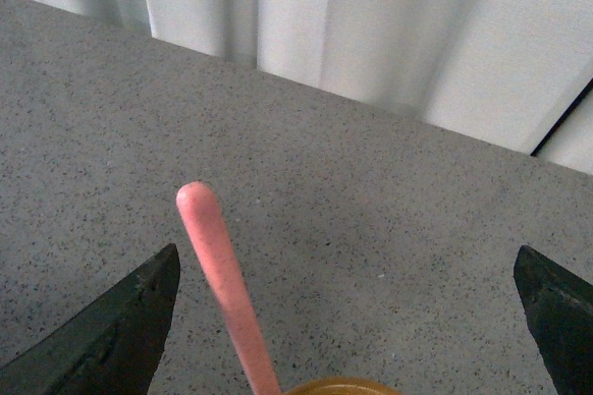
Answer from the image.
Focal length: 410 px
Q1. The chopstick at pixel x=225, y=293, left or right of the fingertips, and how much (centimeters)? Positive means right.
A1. -2.6

